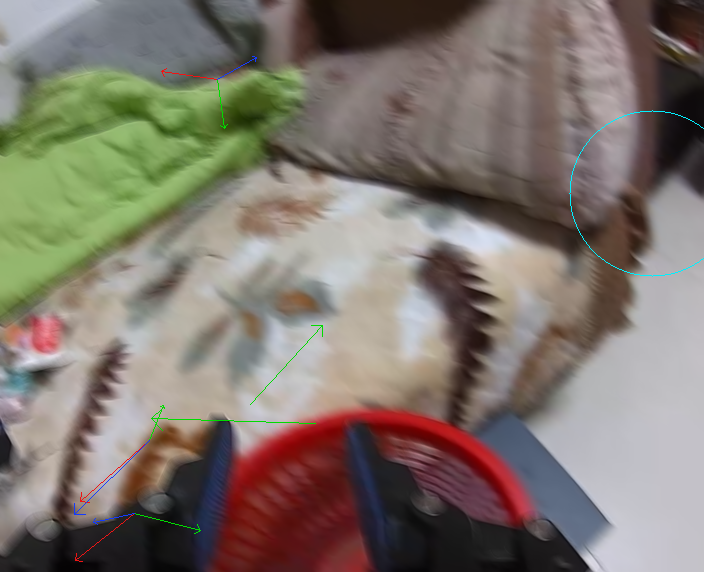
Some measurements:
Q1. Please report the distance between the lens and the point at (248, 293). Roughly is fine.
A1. It's 38 cm away.

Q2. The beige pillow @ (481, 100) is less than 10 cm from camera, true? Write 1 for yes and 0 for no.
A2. 0

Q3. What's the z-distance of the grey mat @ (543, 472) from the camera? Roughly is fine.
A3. Roughly 33 cm.

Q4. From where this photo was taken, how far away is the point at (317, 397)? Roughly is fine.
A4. Close to 27 cm.

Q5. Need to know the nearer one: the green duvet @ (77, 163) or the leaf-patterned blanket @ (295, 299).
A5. It looks like the leaf-patterned blanket is nearer.

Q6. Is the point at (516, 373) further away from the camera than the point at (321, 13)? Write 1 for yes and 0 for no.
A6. 0

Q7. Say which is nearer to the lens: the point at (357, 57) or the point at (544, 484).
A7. Looks like the point at (544, 484).

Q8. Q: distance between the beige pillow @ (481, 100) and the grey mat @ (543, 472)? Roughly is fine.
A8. I'd say 38 cm.

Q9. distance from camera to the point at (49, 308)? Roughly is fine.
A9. Approximately 51 cm.

